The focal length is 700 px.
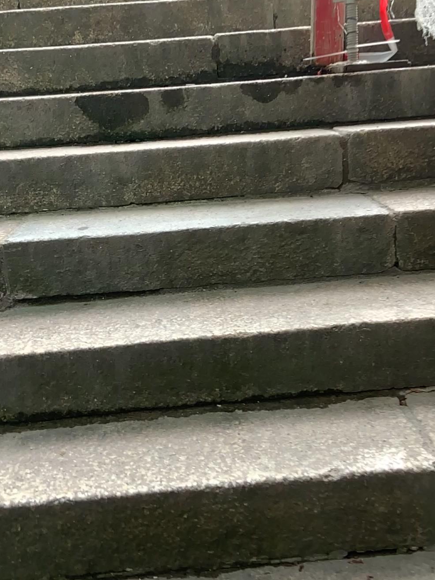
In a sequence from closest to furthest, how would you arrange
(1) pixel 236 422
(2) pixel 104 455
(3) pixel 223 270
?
(2) pixel 104 455, (1) pixel 236 422, (3) pixel 223 270

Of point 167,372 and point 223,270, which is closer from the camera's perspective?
point 167,372

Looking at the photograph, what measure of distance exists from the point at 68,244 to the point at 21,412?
462 millimetres

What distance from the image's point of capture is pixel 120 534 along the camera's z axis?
1328mm

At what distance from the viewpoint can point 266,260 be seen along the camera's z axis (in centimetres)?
184

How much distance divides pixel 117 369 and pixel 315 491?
519 mm

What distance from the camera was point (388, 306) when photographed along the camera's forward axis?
1.61m

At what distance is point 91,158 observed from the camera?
211 cm

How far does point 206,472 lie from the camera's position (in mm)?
1328

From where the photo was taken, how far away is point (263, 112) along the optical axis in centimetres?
241

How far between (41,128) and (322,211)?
1057 mm

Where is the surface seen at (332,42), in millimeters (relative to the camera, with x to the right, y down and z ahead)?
(420, -906, 2523)

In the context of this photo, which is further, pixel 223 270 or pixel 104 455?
pixel 223 270

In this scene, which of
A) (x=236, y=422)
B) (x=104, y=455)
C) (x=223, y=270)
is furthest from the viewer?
(x=223, y=270)

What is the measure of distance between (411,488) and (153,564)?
502mm

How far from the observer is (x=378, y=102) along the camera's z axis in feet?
7.95

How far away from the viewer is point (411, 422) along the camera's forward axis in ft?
4.74

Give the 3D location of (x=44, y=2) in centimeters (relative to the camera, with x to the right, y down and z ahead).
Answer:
(-76, -126, 304)

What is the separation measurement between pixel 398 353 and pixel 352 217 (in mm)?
424

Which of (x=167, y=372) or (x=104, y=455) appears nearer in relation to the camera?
(x=104, y=455)

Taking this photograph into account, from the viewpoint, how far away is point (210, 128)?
2386 mm

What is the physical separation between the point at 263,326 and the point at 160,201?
0.71 metres

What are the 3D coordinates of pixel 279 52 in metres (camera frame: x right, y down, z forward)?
(0.24, -0.92, 2.67)
